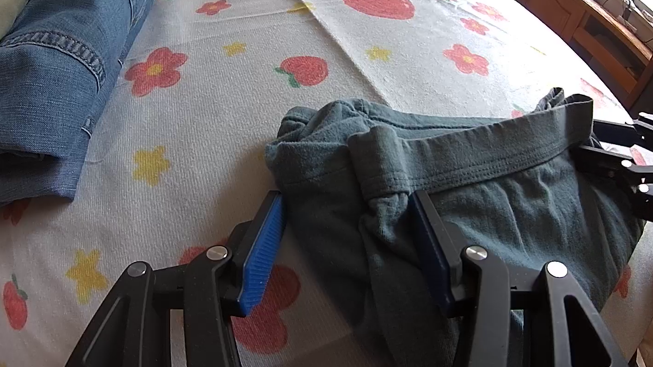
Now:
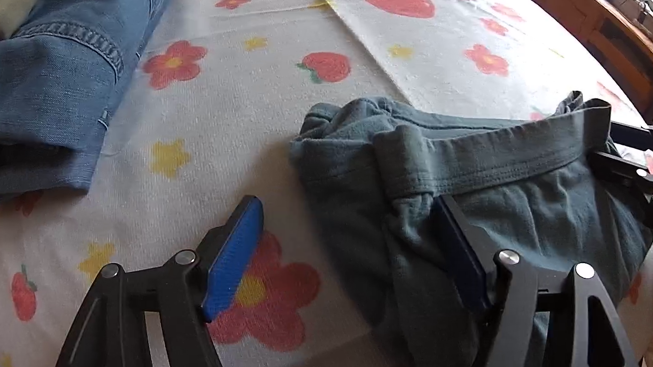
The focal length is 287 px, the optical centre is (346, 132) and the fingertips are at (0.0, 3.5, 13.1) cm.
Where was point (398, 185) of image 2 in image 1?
[373, 185]
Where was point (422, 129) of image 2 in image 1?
[398, 129]
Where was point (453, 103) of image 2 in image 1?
[431, 103]
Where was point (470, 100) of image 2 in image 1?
[449, 100]
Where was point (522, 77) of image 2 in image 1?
[504, 76]
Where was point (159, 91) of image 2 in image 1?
[141, 98]
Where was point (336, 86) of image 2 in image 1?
[314, 89]
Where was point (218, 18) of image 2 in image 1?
[199, 24]
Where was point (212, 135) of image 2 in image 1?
[192, 140]
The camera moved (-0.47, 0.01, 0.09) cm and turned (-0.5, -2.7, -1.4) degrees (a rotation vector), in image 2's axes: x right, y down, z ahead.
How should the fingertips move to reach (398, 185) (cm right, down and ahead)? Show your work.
In image 1: (373, 185)
Lens distortion: small
Corrected for the turn = (373, 185) rotated by (0.5, 2.7, 1.4) degrees = (385, 184)
Shift in x = 385 - 398 = -13 px
Pixels from centre = 385 - 346 = 39 px
Depth = (focal length * move right - pixels from centre * move ahead) / shift = (287 * (-0.47) - 39 * 0.09) / (-13) = (-134.89 - 3.51) / (-13) = -138.4 / (-13) = 10.6 cm
Right of the camera = (x - centre x) * depth / focal length = (398 - 346) * 10.6 / 287 = 1.9 cm
Down from the camera = (y - centre y) * depth / focal length = (185 - 132) * 10.6 / 287 = 2.0 cm
From the fingertips = (right, down, depth) - fingertips = (1.9, 2.0, 10.6) - (0.0, 3.5, 13.1) = (1.9, -1.5, -2.5) cm
Is that point where the fingertips would close? no
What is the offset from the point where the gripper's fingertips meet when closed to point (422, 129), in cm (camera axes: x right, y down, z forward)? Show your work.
In image 1: (398, 129)
Lens distortion: small
Corrected for the turn = (398, 129) rotated by (0.5, 2.7, 1.4) degrees = (412, 128)
Shift in x = 412 - 422 = -10 px
Pixels from centre = 412 - 346 = 66 px
Depth = (focal length * move right - pixels from centre * move ahead) / shift = (287 * (-0.47) - 66 * 0.09) / (-10) = (-134.89 - 5.94) / (-10) = -140.83 / (-10) = 14.1 cm
Right of the camera = (x - centre x) * depth / focal length = (422 - 346) * 14.1 / 287 = 3.7 cm
Down from the camera = (y - centre y) * depth / focal length = (129 - 132) * 14.1 / 287 = -0.1 cm
From the fingertips = (right, down, depth) - fingertips = (3.7, -0.1, 14.1) - (0.0, 3.5, 13.1) = (3.7, -3.6, 1.0) cm
Is that point where the fingertips would close? no
